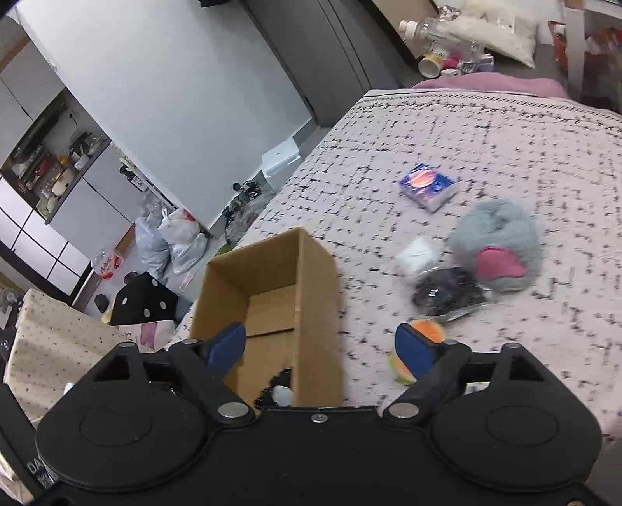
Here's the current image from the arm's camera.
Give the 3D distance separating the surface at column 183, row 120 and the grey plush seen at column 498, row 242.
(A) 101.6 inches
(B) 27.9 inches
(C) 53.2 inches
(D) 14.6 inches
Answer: C
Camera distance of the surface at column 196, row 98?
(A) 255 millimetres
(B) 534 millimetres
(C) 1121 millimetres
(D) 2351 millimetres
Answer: C
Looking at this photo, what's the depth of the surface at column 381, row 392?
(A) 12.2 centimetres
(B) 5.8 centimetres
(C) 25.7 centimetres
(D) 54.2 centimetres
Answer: C
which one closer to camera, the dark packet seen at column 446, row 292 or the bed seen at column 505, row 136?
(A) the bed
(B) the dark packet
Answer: B
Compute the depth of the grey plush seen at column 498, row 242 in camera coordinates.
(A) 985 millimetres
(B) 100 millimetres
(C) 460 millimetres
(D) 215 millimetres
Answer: D
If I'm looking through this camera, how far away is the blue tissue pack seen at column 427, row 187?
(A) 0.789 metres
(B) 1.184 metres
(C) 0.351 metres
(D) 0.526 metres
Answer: C
